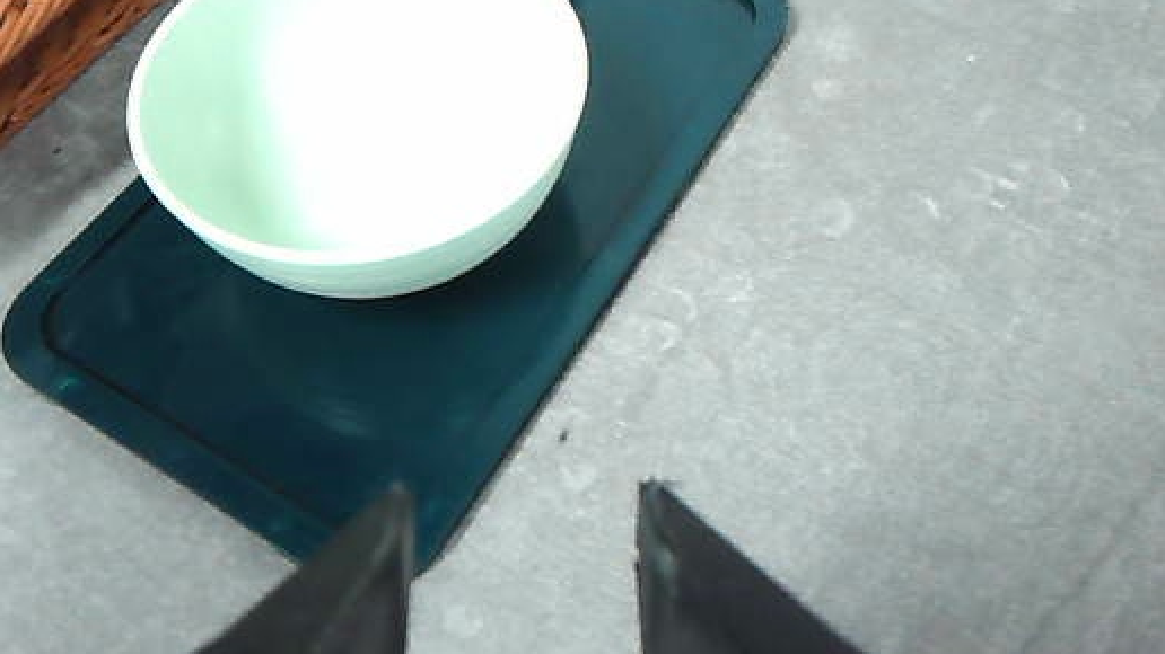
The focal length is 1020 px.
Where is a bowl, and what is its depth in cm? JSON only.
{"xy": [353, 113], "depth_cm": 35.1}
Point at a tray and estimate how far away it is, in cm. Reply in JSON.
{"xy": [283, 402], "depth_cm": 31.0}
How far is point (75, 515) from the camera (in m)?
0.298
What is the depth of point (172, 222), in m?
0.348
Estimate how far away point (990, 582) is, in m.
0.273
